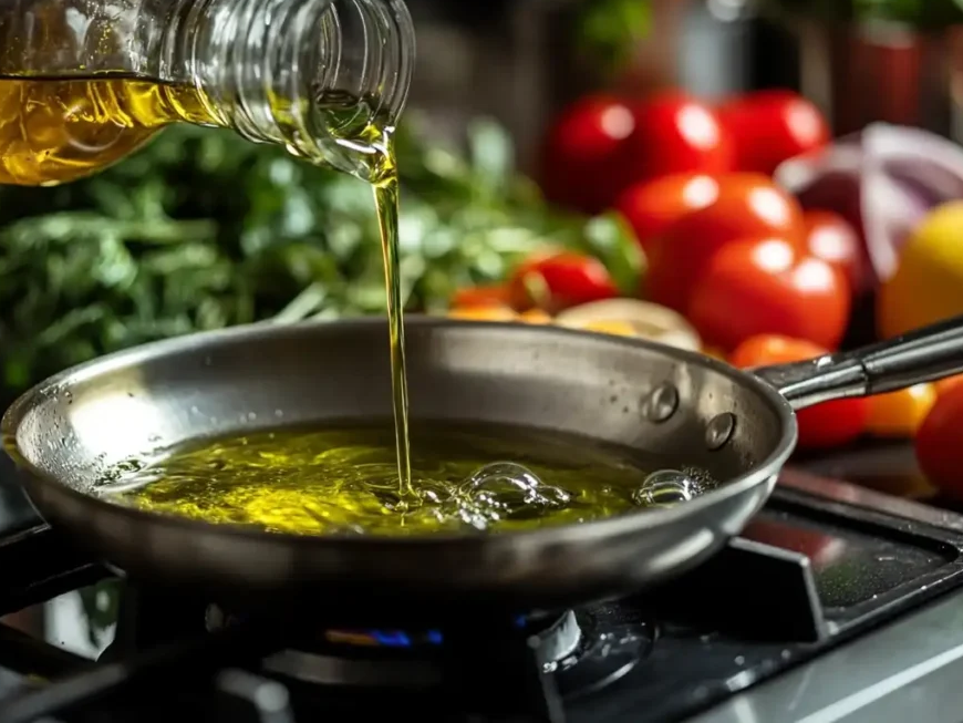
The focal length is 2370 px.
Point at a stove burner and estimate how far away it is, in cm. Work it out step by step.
Position in the image: (447, 652)
Edges: (209, 628), (651, 641)
Size in pixels = √((651 - 209)² + (641 - 628)²) = 442 px
Actual size ≈ 11.9 cm
Distance = focal length · actual size / size in pixels = 2370 · 11.9 / 442 = 63.8 cm
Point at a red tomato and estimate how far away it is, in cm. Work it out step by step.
Position in the image: (716, 231)
Edges: (644, 285), (784, 190)
Size in pixels = √((784 - 644)² + (285 - 190)²) = 169 px
Actual size ≈ 7.0 cm
Distance = focal length · actual size / size in pixels = 2370 · 7.0 / 169 = 98.2 cm
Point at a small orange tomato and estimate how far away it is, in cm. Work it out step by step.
Position in the image: (814, 417)
Edges: (753, 337), (852, 440)
Size in pixels = √((852 - 753)² + (440 - 337)²) = 143 px
Actual size ≈ 5.2 cm
Distance = focal length · actual size / size in pixels = 2370 · 5.2 / 143 = 86.2 cm
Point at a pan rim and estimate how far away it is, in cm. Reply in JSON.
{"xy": [396, 541], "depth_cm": 58.4}
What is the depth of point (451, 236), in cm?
105.5
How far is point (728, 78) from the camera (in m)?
1.33
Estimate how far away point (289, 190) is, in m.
1.02
